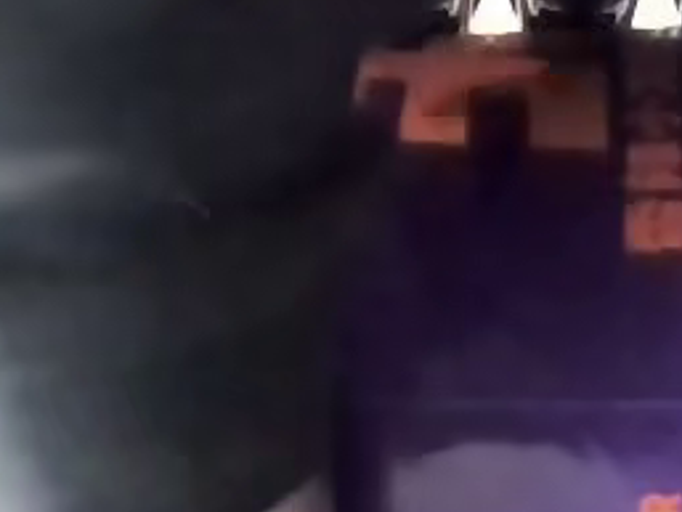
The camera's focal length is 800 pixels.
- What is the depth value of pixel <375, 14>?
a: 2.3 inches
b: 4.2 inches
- a
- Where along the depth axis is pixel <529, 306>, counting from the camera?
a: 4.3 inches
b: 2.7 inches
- b
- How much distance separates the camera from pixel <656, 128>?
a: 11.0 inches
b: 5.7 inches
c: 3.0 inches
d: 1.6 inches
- c
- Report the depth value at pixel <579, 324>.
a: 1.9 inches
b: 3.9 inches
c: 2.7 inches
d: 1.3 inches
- c
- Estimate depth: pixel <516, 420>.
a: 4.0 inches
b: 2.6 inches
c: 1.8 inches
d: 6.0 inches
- b
